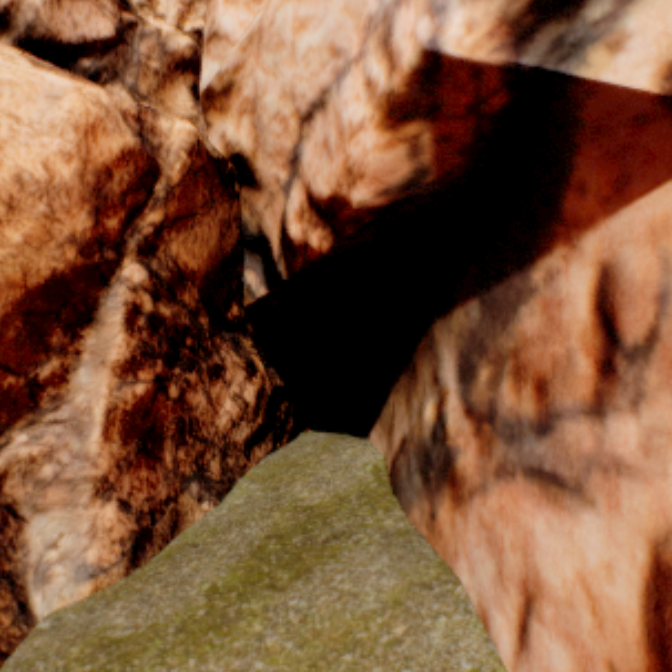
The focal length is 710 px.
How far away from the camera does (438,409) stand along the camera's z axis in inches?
302

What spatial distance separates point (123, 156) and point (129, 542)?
4381mm

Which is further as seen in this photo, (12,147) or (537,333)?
(12,147)

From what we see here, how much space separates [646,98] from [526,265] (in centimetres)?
196

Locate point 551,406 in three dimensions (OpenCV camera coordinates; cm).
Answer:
(154, 53, 542)

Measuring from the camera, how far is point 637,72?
4.17 meters

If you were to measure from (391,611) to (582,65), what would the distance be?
4657 mm

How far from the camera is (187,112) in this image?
30.4ft

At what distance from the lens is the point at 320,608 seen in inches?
261

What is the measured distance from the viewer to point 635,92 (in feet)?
13.8

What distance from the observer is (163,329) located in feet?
26.9

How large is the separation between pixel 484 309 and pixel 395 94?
213cm

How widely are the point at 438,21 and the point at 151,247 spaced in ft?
13.3

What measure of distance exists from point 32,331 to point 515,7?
5.26m

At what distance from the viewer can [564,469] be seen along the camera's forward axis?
5156 millimetres

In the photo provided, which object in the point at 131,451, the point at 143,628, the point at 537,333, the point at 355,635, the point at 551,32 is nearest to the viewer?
the point at 551,32

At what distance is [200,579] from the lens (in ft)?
25.0

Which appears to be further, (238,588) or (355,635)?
(238,588)

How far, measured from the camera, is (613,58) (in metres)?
4.28

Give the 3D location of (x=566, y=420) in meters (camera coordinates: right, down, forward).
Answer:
(1.58, 0.60, 5.19)

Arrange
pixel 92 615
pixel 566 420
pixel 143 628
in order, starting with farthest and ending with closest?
pixel 92 615 → pixel 143 628 → pixel 566 420

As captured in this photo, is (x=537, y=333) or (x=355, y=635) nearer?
(x=537, y=333)

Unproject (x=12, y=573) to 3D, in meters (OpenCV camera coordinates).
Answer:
(-3.52, 2.58, 7.27)
